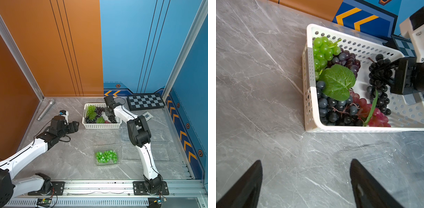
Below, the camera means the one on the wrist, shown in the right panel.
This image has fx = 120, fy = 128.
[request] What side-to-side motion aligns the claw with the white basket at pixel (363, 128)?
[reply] right 93 mm
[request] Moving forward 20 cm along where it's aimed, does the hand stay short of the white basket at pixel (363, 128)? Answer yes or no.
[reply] no
